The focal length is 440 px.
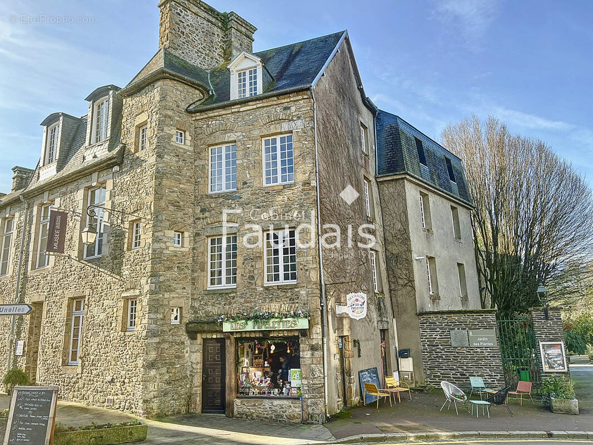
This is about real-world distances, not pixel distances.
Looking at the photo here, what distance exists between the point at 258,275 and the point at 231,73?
654 centimetres

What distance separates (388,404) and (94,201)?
11.7m

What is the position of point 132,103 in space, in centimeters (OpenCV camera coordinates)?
(-529, -383, 1431)

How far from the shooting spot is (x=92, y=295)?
13.9 meters

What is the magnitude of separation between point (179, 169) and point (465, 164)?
56.6ft

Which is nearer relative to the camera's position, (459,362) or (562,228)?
(459,362)

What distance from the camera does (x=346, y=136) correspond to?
49.6ft

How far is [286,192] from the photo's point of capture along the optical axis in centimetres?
1234

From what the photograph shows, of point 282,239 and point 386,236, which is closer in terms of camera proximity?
point 282,239

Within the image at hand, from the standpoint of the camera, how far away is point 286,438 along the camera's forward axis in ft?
30.6

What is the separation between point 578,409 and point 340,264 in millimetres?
7463

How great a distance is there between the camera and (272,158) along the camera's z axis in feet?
42.4

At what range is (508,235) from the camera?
74.5 ft

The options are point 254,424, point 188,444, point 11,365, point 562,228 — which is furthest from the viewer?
point 562,228

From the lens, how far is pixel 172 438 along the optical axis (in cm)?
921

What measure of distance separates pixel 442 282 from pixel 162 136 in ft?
40.4

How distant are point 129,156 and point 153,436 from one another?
324 inches

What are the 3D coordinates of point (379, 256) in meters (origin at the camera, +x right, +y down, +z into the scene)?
(3.06, 1.25, 16.44)

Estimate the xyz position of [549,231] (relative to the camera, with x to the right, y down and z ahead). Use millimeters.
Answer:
(12359, 421, 21672)

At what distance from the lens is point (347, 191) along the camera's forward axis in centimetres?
1455

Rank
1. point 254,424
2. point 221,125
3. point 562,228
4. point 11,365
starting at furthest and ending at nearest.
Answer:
point 562,228 > point 11,365 > point 221,125 > point 254,424

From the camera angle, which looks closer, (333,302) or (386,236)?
(333,302)

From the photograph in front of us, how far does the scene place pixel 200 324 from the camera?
12.2 meters
